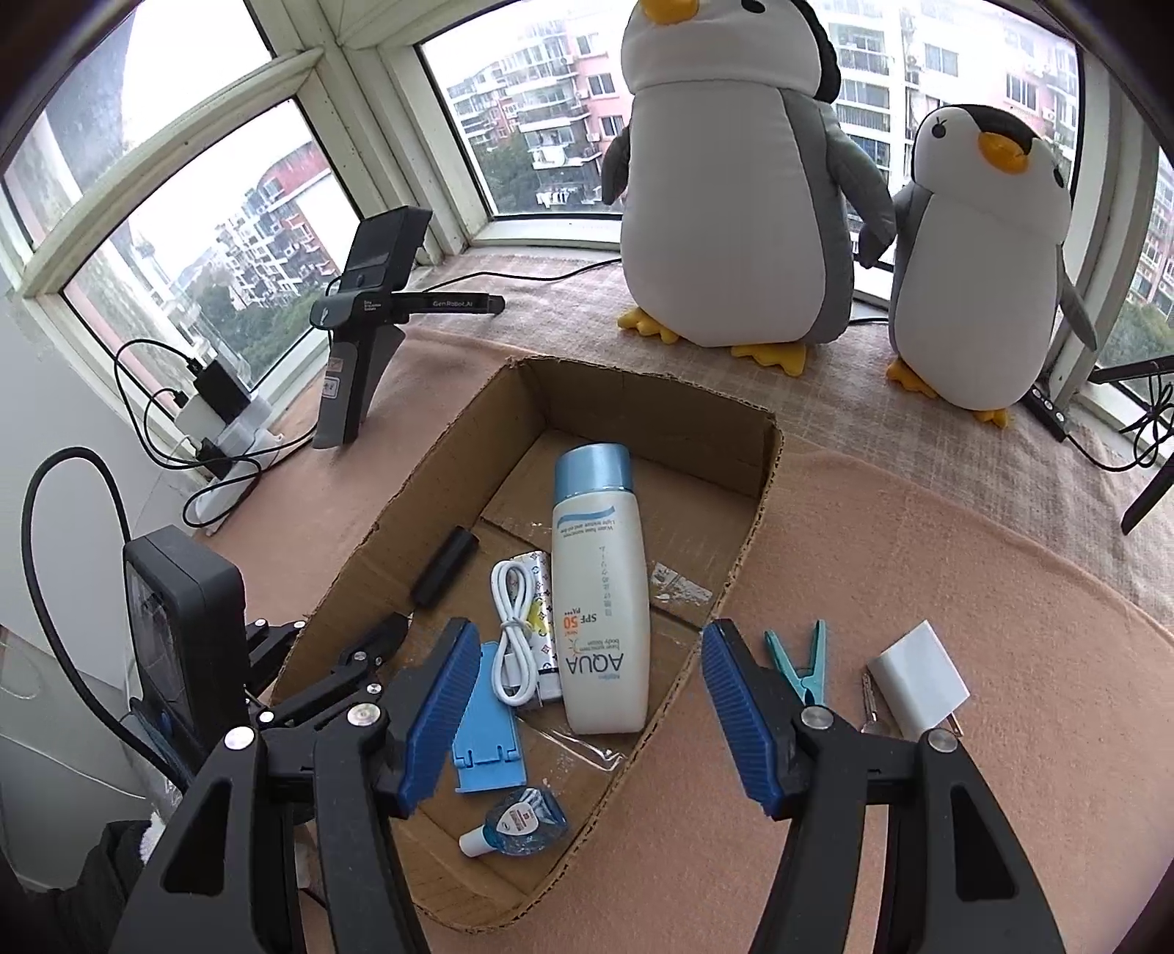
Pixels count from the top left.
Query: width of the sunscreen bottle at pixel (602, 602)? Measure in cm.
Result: 4.7 cm
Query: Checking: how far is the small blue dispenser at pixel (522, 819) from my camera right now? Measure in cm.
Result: 16.4 cm
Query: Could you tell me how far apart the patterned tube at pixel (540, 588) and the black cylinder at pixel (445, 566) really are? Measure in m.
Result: 0.062 m
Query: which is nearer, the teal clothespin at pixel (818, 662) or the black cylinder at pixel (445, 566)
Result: the teal clothespin
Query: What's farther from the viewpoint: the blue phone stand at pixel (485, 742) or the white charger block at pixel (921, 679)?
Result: the blue phone stand
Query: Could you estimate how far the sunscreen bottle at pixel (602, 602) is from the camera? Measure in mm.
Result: 202 mm
